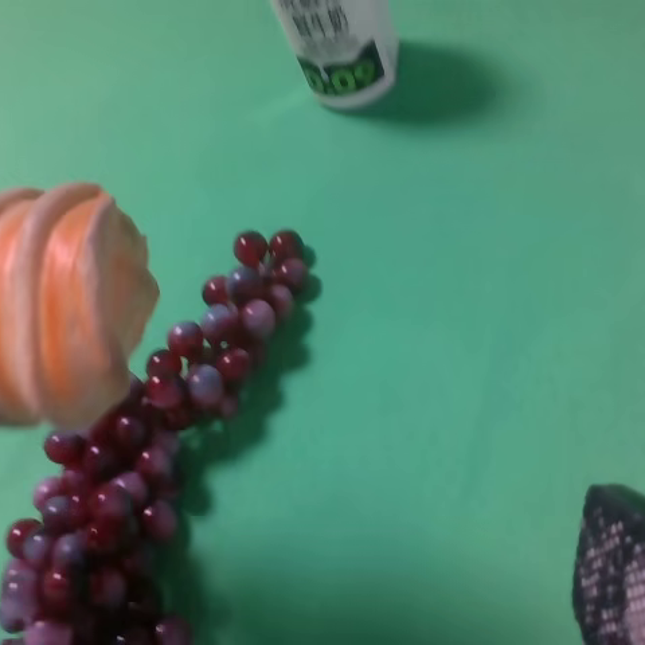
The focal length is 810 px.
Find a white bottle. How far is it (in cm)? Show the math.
Location: (339, 47)
Edge pixels: (294, 55), (397, 55)
Size in the image = 397 − 294 = 103 px
Real size ≈ 6.1 cm
Depth = focal length × real size ÷ size in the image = 810 × 6.1 ÷ 103 = 48.0 cm
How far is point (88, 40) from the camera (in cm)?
65.6
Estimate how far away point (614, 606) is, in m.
0.110
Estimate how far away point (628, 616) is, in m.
0.107
